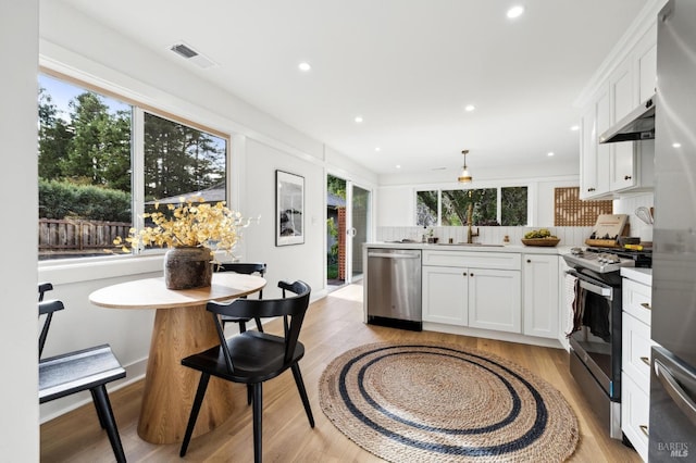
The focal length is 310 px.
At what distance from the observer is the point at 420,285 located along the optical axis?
3.35m

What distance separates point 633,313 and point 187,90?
11.3ft

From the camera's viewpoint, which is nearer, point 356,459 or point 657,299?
point 657,299

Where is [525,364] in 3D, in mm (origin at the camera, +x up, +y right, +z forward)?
(-1091, 1456, 2562)

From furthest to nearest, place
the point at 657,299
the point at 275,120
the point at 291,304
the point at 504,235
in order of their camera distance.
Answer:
the point at 504,235
the point at 275,120
the point at 291,304
the point at 657,299

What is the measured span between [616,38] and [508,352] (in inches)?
101

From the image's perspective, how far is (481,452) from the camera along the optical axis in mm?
1577

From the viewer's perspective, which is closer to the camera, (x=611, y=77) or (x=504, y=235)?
(x=611, y=77)

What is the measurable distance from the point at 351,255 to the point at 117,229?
4.42 metres

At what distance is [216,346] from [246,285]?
1.22 feet

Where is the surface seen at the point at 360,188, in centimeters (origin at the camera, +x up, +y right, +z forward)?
(95, 28, 694)

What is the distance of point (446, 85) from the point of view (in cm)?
298

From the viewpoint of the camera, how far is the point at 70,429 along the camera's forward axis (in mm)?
1750

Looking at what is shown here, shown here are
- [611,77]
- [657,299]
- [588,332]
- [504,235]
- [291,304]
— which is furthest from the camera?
[504,235]

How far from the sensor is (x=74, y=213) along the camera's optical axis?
207cm

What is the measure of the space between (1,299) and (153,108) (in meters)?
2.44

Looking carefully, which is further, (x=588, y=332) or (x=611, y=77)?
(x=611, y=77)

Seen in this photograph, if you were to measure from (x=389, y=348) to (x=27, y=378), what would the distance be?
8.63ft

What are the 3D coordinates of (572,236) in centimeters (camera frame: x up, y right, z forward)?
(-6, 294, 410)

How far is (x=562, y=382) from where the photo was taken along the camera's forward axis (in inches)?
89.8

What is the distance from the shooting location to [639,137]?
1786 mm

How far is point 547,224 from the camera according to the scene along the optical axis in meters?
6.38

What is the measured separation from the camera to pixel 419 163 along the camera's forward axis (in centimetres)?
650
